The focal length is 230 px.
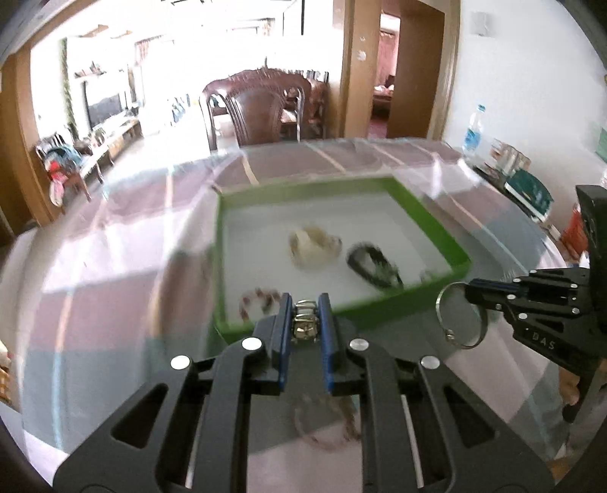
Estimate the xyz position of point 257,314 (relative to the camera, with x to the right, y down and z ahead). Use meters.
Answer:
(-0.052, 0.081, 0.249)

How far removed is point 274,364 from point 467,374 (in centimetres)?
26.0

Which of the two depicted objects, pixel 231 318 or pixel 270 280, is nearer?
pixel 231 318

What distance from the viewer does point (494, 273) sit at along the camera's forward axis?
0.984ft

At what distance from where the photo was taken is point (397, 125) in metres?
2.828

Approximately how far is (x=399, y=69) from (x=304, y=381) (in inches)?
137.90

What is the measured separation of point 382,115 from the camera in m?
3.641

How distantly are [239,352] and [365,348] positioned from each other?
0.144 ft

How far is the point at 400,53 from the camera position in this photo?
2.175 meters

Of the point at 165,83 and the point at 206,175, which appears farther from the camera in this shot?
the point at 165,83

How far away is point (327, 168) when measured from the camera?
0.527m

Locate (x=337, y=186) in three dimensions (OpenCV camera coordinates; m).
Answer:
(0.049, -0.084, 0.348)

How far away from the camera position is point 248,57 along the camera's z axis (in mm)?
3922

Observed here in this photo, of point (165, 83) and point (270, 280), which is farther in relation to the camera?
point (165, 83)

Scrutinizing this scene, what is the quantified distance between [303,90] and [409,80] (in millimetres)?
2492

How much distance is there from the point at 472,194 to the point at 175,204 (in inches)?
27.92

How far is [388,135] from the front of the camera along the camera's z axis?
3.061 meters

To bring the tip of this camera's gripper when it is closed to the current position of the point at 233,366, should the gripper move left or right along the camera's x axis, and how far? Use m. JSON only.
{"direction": "left", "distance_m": 0.022}

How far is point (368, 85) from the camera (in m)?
1.781

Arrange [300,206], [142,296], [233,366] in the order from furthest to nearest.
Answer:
[300,206] > [142,296] > [233,366]

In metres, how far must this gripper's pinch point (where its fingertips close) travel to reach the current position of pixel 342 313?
0.069

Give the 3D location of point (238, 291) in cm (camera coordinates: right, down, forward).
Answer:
(-8.0, 5.9, 27.2)

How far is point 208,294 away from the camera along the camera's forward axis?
268 millimetres

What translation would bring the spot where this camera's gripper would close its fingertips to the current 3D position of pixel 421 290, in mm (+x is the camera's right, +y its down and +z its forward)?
(116, 13, 79)

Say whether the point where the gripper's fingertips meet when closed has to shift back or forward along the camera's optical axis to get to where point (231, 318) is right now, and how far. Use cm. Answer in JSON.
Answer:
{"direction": "forward", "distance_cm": 11.2}

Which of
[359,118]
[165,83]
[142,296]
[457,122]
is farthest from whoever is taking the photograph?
[165,83]

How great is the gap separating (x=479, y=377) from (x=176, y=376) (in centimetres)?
30.4
